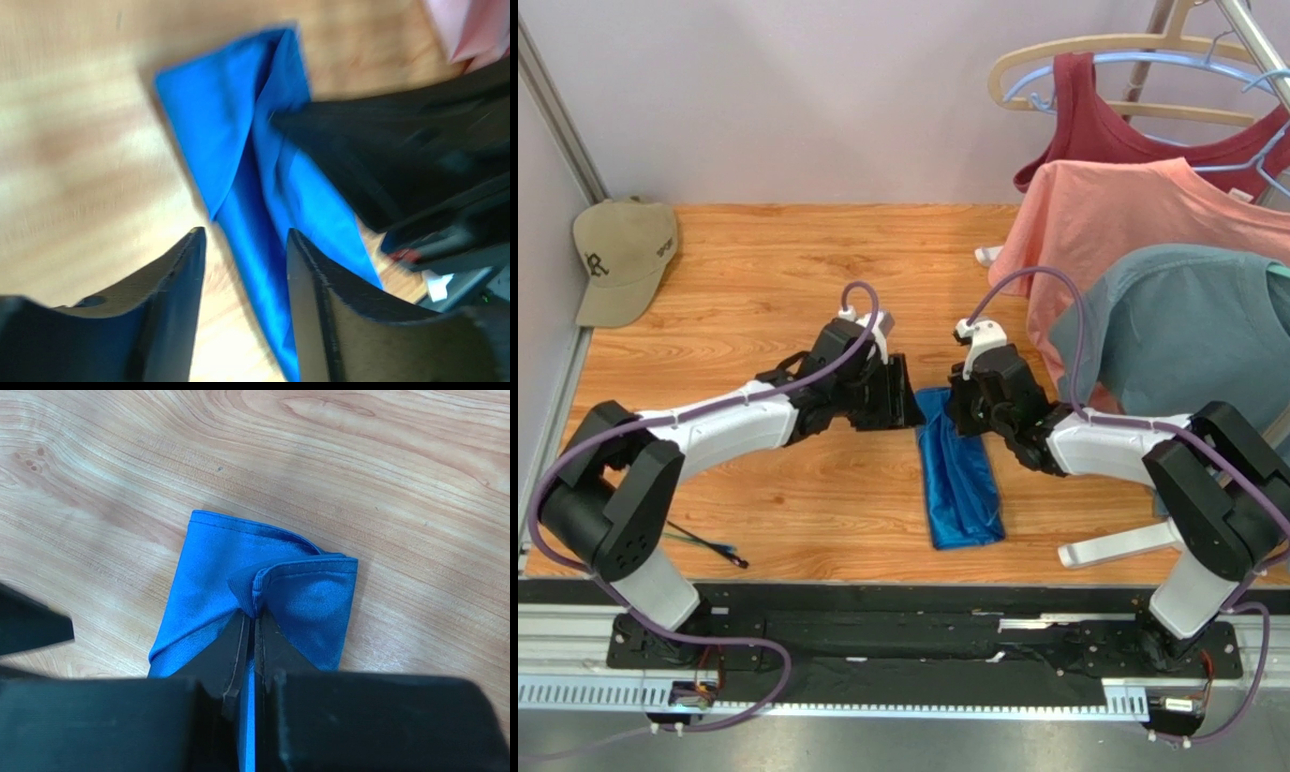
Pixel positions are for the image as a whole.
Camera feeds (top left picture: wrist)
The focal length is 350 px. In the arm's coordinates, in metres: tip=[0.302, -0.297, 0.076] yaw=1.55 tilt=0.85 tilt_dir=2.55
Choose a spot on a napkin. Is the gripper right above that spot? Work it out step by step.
Napkin: at (246, 159)
Going straight down, the gripper lands at: (189, 208)
Error right in the picture ≈ 0.034 m
Error up in the picture ≈ 0.028 m
Picture right, in the arm's axes = (cos(yaw), sin(yaw)) = (cos(1.55), sin(1.55)) = (0.021, 1.000)
Picture up, in the arm's axes = (-sin(yaw), cos(yaw)) = (-1.000, 0.021)
Move = error right * picture right + error up * picture up = 0.034 * (0.021, 1.000) + 0.028 * (-1.000, 0.021) = (-0.027, 0.035) m
Goal = tip + move = (0.302, -0.297) + (-0.027, 0.035) = (0.275, -0.262) m
Length of the move = sqrt((-0.027)^2 + 0.035^2) = 0.044 m
Lined up (within 0.02 m)? 0.044 >= 0.02, so no
